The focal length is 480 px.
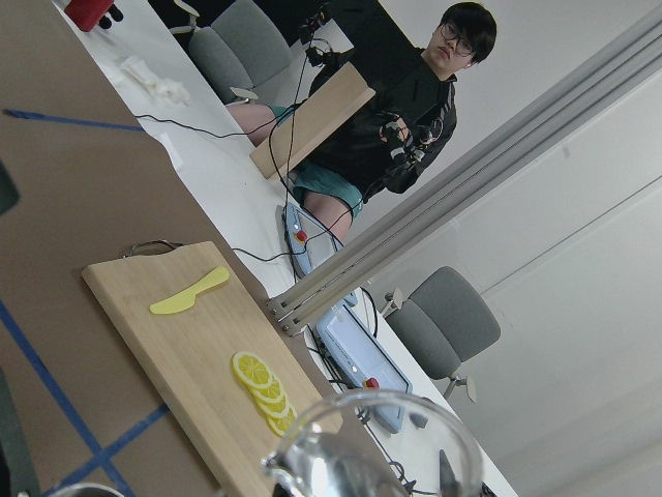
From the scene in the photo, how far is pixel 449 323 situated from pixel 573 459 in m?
0.918

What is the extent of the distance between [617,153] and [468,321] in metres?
1.078

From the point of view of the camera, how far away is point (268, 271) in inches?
42.54

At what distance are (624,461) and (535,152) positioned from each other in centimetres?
222.1

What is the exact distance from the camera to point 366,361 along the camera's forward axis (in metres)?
1.121

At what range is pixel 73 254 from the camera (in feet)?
1.729

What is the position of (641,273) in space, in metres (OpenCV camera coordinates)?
(1.528, 0.133, 2.355)

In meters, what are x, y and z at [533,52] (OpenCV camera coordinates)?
(0.974, -0.943, 2.316)

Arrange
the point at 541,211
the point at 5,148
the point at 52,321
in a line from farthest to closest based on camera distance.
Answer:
the point at 541,211, the point at 5,148, the point at 52,321

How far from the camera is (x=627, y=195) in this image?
7.571ft

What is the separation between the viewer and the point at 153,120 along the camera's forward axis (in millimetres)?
1092

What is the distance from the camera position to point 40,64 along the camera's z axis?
2.277 ft

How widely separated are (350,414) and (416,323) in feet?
6.368

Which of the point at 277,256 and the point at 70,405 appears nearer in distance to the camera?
the point at 70,405

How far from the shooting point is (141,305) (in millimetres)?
533

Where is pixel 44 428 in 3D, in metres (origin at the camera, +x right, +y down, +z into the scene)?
(-0.235, 0.148, 0.390)

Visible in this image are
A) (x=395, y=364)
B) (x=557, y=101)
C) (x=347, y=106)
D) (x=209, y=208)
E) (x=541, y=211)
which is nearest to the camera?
(x=557, y=101)

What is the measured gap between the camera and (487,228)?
2.525 m

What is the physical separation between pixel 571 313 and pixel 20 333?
257.5 centimetres

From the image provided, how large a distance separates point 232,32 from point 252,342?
7.237ft

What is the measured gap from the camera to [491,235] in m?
2.524

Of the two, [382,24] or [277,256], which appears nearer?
[277,256]

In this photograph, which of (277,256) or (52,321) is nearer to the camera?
(52,321)
